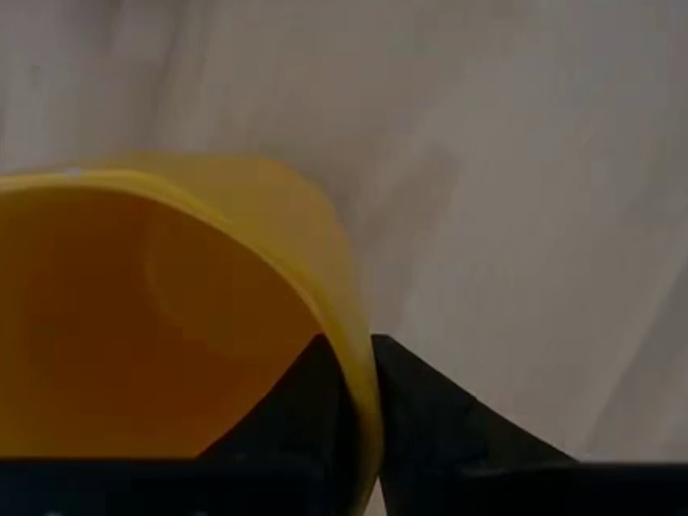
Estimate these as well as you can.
### the spot at pixel [106, 72] vs the spot at pixel [91, 430], which is further away
Tell me briefly.
The spot at pixel [106, 72].

### Which is nearer in depth, the spot at pixel [466, 419] or the spot at pixel [442, 224]? Tell me briefly.
The spot at pixel [466, 419], by the look of it.

### For this image, determine the depth of the spot at pixel [514, 289]. Tell me briefly.
Around 17.7 centimetres.

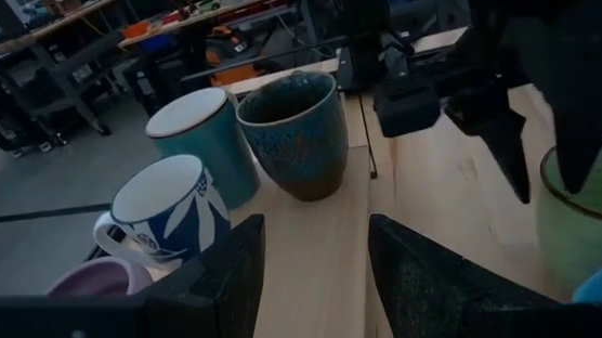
### the spot at pixel [290, 29] vs the spot at pixel [455, 134], which is further away
Tell me briefly.
The spot at pixel [290, 29].

### Which is nearer in depth, the spot at pixel [238, 198] or the spot at pixel [265, 29]? Tell me briefly.
The spot at pixel [238, 198], by the look of it.

### For this image, determine the depth of the spot at pixel [66, 264]. Tell me briefly.
Around 197.1 centimetres.

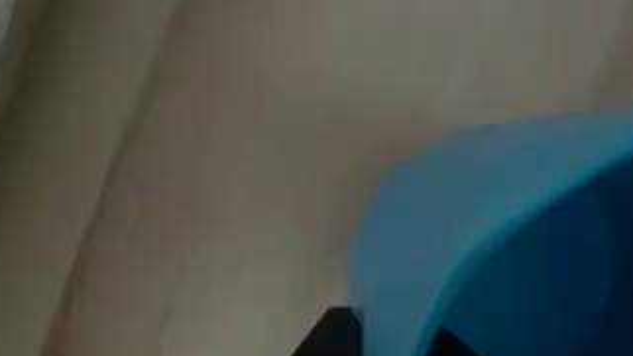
### For this image, determine the depth of the spot at pixel [63, 235]. Tell me briefly.
Around 18.0 centimetres.

